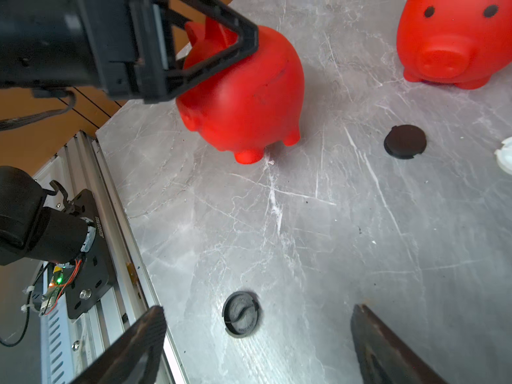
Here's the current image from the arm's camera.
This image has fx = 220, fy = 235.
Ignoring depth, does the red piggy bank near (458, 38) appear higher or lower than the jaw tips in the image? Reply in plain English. In the image, the red piggy bank near (458, 38) appears higher than the jaw tips.
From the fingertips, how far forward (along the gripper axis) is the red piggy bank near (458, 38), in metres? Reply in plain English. The gripper's remaining advance to be level with the red piggy bank near (458, 38) is 0.140 m.
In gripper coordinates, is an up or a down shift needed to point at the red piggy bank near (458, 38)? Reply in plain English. For pointing at the red piggy bank near (458, 38), the required vertical shift in the end effector's frame is up.
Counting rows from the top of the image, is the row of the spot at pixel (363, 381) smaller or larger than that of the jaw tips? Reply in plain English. The row number is larger for the spot at pixel (363, 381).
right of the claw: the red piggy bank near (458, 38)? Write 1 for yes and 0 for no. 1
